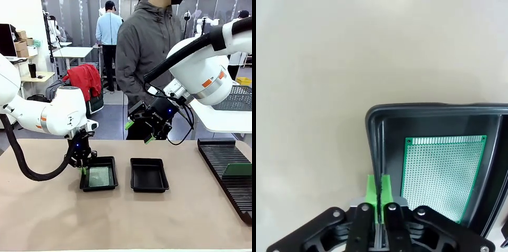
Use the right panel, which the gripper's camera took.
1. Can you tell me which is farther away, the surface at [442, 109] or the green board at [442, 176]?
the green board at [442, 176]
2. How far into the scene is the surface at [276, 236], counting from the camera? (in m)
0.192 meters
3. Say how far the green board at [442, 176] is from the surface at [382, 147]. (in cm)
6.8 centimeters
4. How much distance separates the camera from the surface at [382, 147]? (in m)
0.155 meters
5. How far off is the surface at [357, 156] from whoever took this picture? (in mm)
159 millimeters
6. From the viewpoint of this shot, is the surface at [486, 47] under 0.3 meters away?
yes
